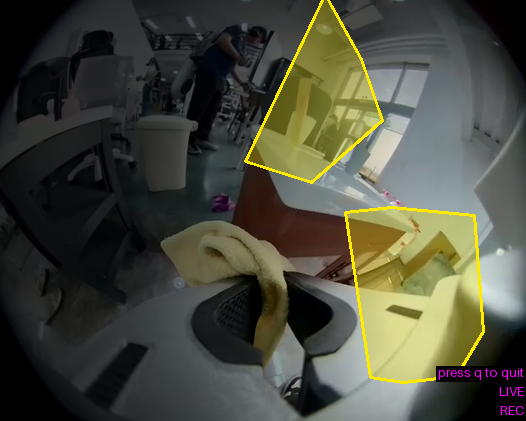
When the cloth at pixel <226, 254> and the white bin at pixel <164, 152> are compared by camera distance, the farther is the white bin.
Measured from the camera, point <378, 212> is 15.1 centimetres away.
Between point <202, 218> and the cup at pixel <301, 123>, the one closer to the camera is the cup at pixel <301, 123>.
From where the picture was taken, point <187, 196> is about 68.3 centimetres away.
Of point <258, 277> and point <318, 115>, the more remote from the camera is point <318, 115>.
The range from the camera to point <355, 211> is 13.6 centimetres.
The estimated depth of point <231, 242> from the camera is 8.7 centimetres.
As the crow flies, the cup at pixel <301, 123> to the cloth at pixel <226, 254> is 40.8 centimetres.
